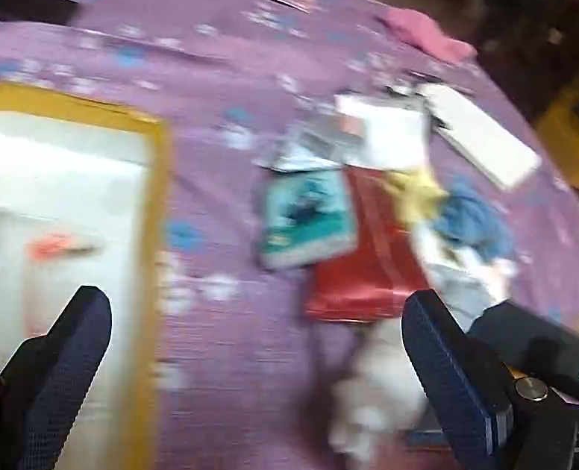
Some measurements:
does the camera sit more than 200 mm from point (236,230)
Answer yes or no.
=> Yes
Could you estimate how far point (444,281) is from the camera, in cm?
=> 29.3 cm
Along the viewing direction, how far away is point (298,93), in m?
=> 0.451 m
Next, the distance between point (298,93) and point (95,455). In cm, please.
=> 37.9 cm
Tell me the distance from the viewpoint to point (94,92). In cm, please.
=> 33.2 cm
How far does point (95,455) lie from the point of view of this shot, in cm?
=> 17.7 cm
